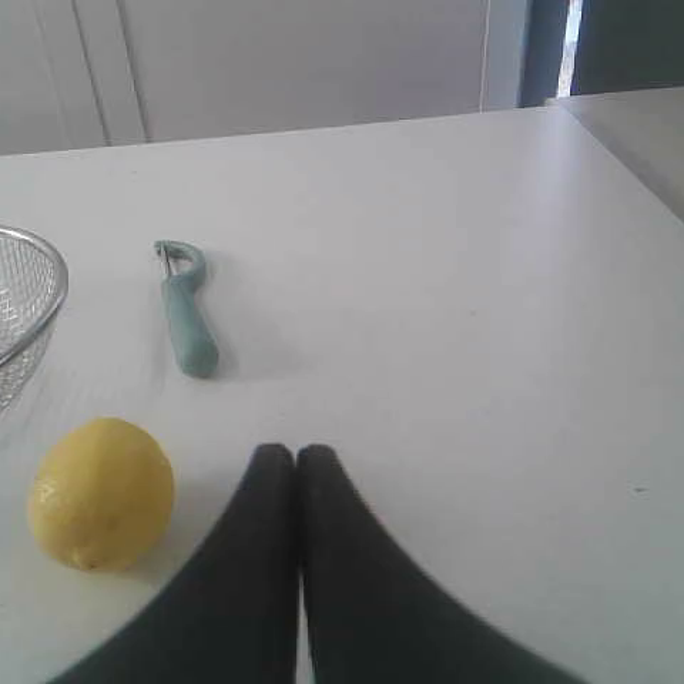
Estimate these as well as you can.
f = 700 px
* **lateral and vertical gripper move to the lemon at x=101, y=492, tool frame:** left by 7.1 cm / down by 9.0 cm
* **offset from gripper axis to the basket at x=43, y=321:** left by 11.8 cm / down by 5.4 cm
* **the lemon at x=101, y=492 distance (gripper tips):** 17.6 cm
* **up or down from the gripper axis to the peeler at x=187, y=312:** down
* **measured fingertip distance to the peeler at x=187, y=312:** 32.8 cm
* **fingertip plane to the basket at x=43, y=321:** 22.5 cm
